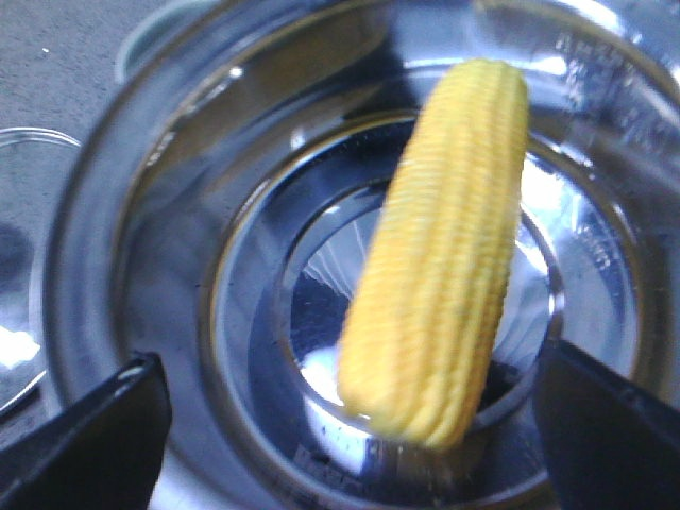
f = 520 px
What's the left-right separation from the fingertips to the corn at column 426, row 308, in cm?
Right by 2.5 centimetres.

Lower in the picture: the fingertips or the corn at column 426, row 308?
The fingertips.

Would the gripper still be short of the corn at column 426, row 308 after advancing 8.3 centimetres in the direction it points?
No.

